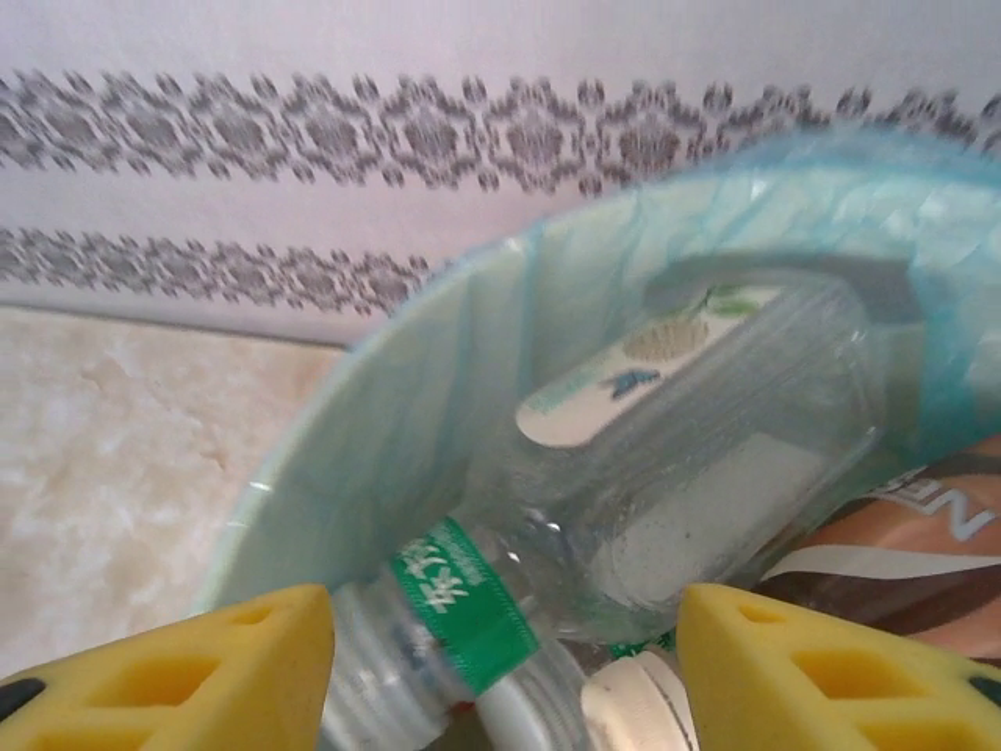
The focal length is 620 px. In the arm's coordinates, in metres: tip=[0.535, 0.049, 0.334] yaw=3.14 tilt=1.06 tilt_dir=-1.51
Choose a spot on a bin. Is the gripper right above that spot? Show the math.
Bin: pixel (423, 423)
Going straight down, the gripper lands at: (533, 680)
Error right in the picture: about -0.026 m
Error up in the picture: about 0.062 m
Picture right, in the arm's axes = (cos(yaw), sin(yaw)) = (cos(3.14), sin(3.14)) = (-1.000, 0.002)
Picture up, in the arm's axes = (-sin(yaw), cos(yaw)) = (-0.002, -1.000)
Move = error right * picture right + error up * picture up = -0.026 * (-1.000, 0.002) + 0.062 * (-0.002, -1.000) = (0.026, -0.062) m
Goal = tip + move = (0.535, 0.049) + (0.026, -0.062) = (0.561, -0.013) m
Distance to move = sqrt(0.026^2 + (-0.062)^2) = 0.067 m
Lined up (within 0.02 m)? 0.067 >= 0.02, so no
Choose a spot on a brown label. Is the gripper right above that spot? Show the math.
Brown label: pixel (923, 524)
Going straight down, the gripper lands at: (533, 680)
Error right in the picture: about 0.096 m
Error up in the picture: about 0.030 m
Picture right, in the arm's axes = (cos(yaw), sin(yaw)) = (cos(3.14), sin(3.14)) = (-1.000, 0.002)
Picture up, in the arm's axes = (-sin(yaw), cos(yaw)) = (-0.002, -1.000)
Move = error right * picture right + error up * picture up = 0.096 * (-1.000, 0.002) + 0.030 * (-0.002, -1.000) = (-0.096, -0.030) m
Goal = tip + move = (0.535, 0.049) + (-0.096, -0.030) = (0.439, 0.019) m
Distance to move = sqrt((-0.096)^2 + (-0.030)^2) = 0.101 m
Lined up (within 0.02 m)? 0.101 >= 0.02, so no
